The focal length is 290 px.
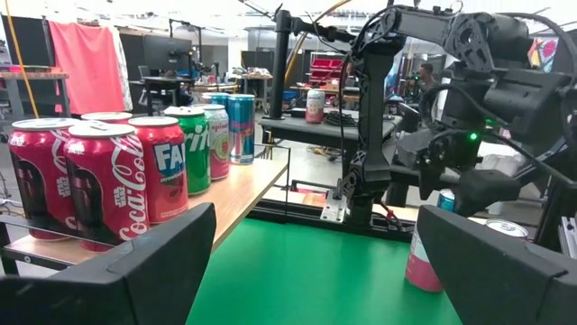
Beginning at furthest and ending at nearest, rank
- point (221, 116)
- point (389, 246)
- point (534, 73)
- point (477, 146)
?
point (389, 246), point (221, 116), point (477, 146), point (534, 73)

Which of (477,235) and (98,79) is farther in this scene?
(98,79)

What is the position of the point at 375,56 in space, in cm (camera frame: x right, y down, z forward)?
(16.1, -20.8, 55.7)

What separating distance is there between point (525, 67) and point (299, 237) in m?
0.46

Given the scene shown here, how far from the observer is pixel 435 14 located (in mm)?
432

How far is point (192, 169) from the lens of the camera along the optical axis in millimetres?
412

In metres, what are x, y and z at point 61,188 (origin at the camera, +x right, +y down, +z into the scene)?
(-0.225, 0.023, 0.283)

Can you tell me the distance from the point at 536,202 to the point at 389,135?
2.67 m

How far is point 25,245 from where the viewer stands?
0.29 meters

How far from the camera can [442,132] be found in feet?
1.29

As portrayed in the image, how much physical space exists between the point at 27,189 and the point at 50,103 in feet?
13.85

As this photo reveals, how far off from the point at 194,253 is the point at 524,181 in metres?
0.64

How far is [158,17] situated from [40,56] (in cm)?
173.6

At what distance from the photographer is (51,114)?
3.51 m

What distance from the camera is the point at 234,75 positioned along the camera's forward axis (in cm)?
462.2

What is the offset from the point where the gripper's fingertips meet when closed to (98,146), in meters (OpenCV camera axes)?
(-0.180, -0.035, 0.145)

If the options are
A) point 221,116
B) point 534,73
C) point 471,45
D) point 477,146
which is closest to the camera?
point 534,73

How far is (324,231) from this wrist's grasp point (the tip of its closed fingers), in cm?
54.9

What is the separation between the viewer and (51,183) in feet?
0.91

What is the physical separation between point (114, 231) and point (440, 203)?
0.51 meters

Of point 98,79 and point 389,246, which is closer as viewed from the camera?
point 389,246

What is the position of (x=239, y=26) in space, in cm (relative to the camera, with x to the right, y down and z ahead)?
(-82.2, -219.8, 461.9)

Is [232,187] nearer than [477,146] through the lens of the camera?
No

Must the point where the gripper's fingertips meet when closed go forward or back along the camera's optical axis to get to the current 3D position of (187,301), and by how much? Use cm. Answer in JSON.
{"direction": "back", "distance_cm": 2.5}

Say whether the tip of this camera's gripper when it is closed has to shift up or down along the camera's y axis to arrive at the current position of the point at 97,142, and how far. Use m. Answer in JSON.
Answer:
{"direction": "up", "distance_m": 0.039}

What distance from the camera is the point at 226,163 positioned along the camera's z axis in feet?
1.64

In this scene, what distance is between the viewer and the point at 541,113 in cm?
30.3
